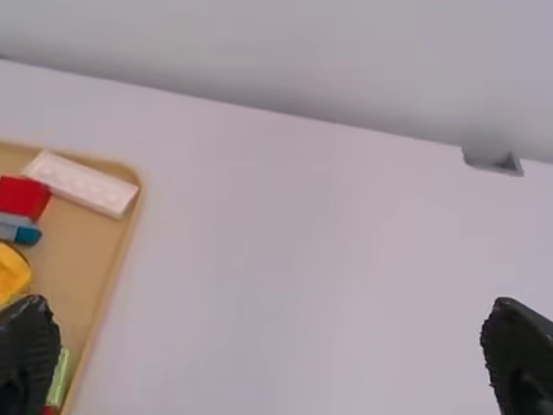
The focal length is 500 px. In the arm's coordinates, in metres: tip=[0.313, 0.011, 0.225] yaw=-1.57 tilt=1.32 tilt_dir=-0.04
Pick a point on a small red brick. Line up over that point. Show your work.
Small red brick: at (19, 199)
Where the gripper would land: below the picture
Error right in the picture: about -0.162 m
Error up in the picture: about 0.218 m
Picture right, in the arm's axes = (cos(yaw), sin(yaw)) = (cos(-1.57), sin(-1.57)) = (0.001, -1.000)
Picture up, in the arm's axes = (-sin(yaw), cos(yaw)) = (1.000, 0.001)
Move = error right * picture right + error up * picture up = -0.162 * (0.001, -1.000) + 0.218 * (1.000, 0.001) = (0.218, 0.162) m
Goal = tip + move = (0.313, 0.011) + (0.218, 0.162) = (0.531, 0.173) m
Length of the move = sqrt(0.218^2 + 0.162^2) = 0.272 m
Lined up before moving (within 0.02 m)? 0.272 >= 0.02, so no
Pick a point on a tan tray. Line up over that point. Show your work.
Tan tray: at (87, 275)
Where the gripper would land: below the picture
Error right in the picture: about -0.101 m
Error up in the picture: about 0.173 m
Picture right, in the arm's axes = (cos(yaw), sin(yaw)) = (cos(-1.57), sin(-1.57)) = (0.001, -1.000)
Picture up, in the arm's axes = (-sin(yaw), cos(yaw)) = (1.000, 0.001)
Move = error right * picture right + error up * picture up = -0.101 * (0.001, -1.000) + 0.173 * (1.000, 0.001) = (0.173, 0.101) m
Goal = tip + move = (0.313, 0.011) + (0.173, 0.101) = (0.486, 0.112) m
Length of the move = sqrt(0.173^2 + 0.101^2) = 0.200 m
Lined up before moving (within 0.02 m)? 0.200 >= 0.02, so no
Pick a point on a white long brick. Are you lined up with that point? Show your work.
White long brick: at (79, 183)
Where the gripper would land: below the picture
Error right in the picture: about -0.126 m
Error up in the picture: about 0.250 m
Picture right, in the arm's axes = (cos(yaw), sin(yaw)) = (cos(-1.57), sin(-1.57)) = (0.001, -1.000)
Picture up, in the arm's axes = (-sin(yaw), cos(yaw)) = (1.000, 0.001)
Move = error right * picture right + error up * picture up = -0.126 * (0.001, -1.000) + 0.250 * (1.000, 0.001) = (0.250, 0.126) m
Goal = tip + move = (0.313, 0.011) + (0.250, 0.126) = (0.563, 0.137) m
Length of the move = sqrt(0.250^2 + 0.126^2) = 0.280 m
Lined up (within 0.02 m)? 0.280 >= 0.02, so no
